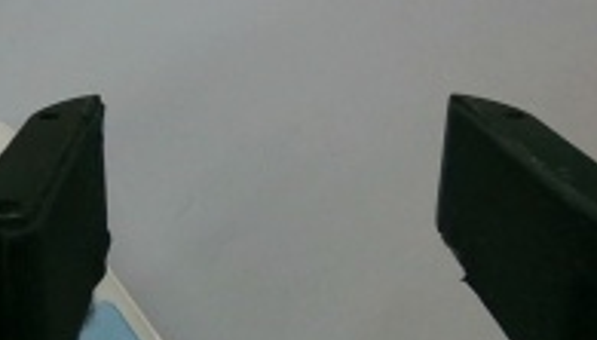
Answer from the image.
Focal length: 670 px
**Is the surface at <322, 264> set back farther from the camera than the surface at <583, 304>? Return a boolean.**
True

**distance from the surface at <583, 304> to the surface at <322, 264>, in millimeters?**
149 millimeters

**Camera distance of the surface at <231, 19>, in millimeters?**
Depth: 275 millimeters.

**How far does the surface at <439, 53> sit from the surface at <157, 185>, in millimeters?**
128 millimeters

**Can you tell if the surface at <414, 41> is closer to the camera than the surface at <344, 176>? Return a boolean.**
False

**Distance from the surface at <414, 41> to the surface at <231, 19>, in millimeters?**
They're about 77 millimeters apart.

